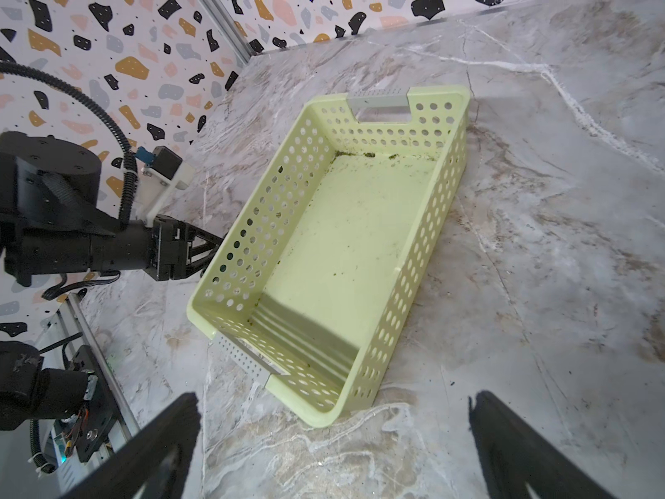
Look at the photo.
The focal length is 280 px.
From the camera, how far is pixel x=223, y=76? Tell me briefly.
Along the camera's viewing axis, pixel x=223, y=76 is 29.6in out.
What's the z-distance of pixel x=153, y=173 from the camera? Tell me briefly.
The camera is separated from pixel x=153, y=173 by 13.6in.
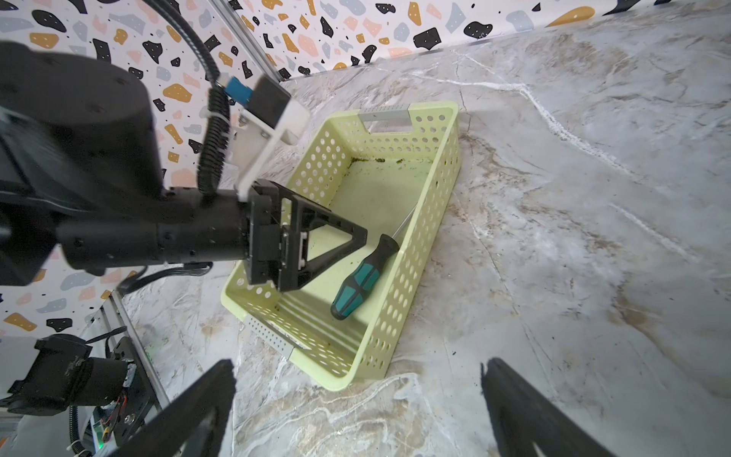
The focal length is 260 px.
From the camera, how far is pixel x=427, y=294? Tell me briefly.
Along the camera's viewing axis, pixel x=427, y=294 is 11.3in out.
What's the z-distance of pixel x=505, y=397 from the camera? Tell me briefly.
The camera is separated from pixel x=505, y=397 by 3.1in.
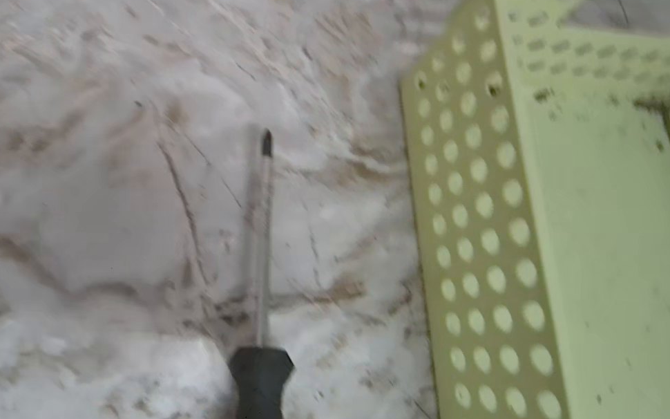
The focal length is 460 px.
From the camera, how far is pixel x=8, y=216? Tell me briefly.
Along the camera's viewing axis, pixel x=8, y=216 is 7.1in out.
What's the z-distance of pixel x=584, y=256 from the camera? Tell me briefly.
The camera is separated from pixel x=584, y=256 by 11.8in.
